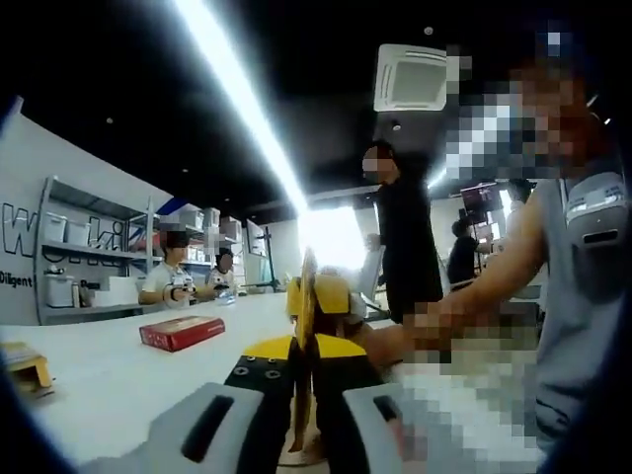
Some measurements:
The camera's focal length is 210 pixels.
depth to pixel x=351, y=210 = 16.4 ft
pixel x=194, y=268 range from camera = 10.2 ft
depth at pixel x=441, y=101 = 5.2 ft
which farther pixel x=435, y=373 or pixel x=241, y=265 = Pixel x=241, y=265
depth of pixel x=227, y=198 = 13.5 ft
